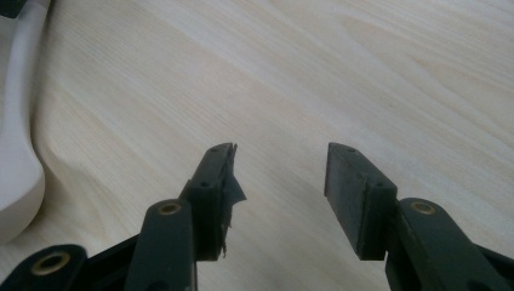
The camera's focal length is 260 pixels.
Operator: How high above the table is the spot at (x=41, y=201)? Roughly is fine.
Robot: 0 cm
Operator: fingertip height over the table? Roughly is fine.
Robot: 4 cm
